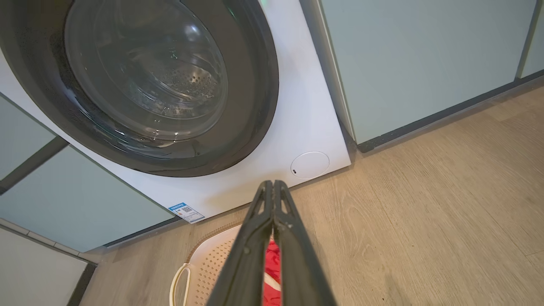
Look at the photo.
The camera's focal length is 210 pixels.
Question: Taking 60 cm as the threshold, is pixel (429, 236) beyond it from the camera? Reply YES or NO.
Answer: NO

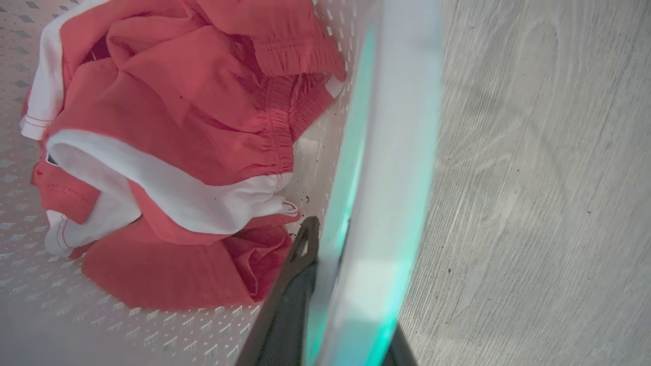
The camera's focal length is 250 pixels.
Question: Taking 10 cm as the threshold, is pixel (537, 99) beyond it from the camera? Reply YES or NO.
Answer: YES

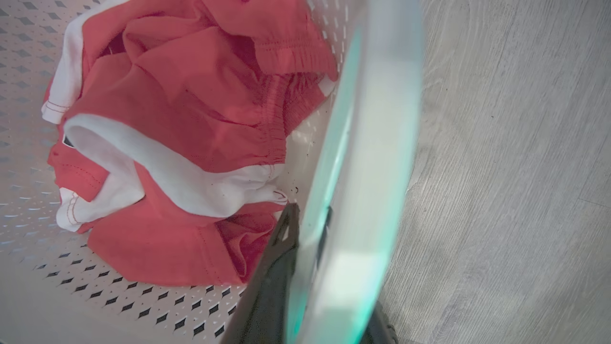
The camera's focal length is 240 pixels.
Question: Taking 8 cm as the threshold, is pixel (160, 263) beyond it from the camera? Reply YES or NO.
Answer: YES

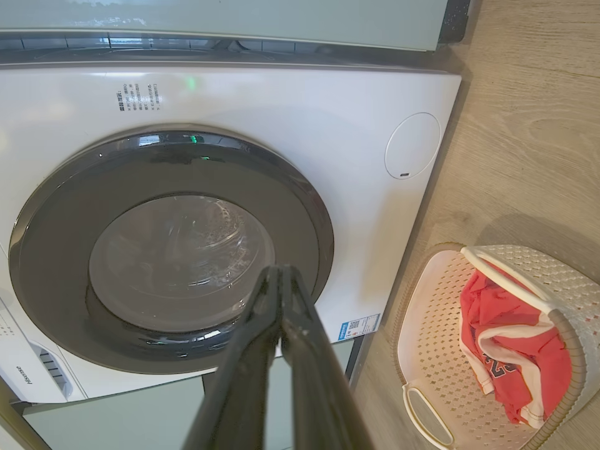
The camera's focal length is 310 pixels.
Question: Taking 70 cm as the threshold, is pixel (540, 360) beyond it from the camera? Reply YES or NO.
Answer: NO

